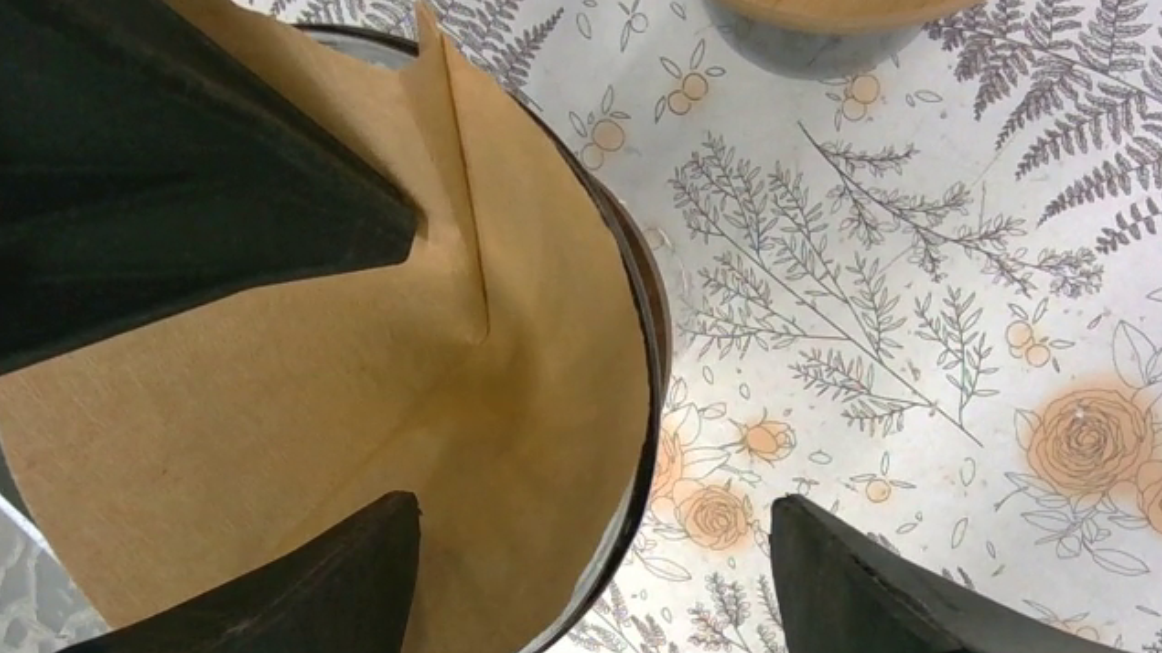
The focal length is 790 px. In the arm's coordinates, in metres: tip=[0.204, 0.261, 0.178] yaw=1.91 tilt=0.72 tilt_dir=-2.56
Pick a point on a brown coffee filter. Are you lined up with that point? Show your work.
Brown coffee filter: pixel (268, 412)
Where the gripper would land if lowered vertically: (686, 379)
Error right in the image ≈ -0.063 m
Error up in the image ≈ 0.017 m, after correcting for the viewing angle (in raw pixels, the point is below the landing spot)
Image right, in the arm's axes = (cos(yaw), sin(yaw)) = (cos(1.91), sin(1.91)) = (-0.333, 0.943)
Image up, in the arm's axes = (-sin(yaw), cos(yaw)) = (-0.943, -0.333)
Move = error right × image right + error up × image up = -0.063 × (-0.333, 0.943) + 0.017 × (-0.943, -0.333) = (0.005, -0.065) m
New position = tip + move = (0.204, 0.261) + (0.005, -0.065) = (0.209, 0.196) m
Distance to move = √(0.005² + (-0.065)²) = 0.065 m
Lined up (within 0.02 m)? 0.065 ≥ 0.02, so no
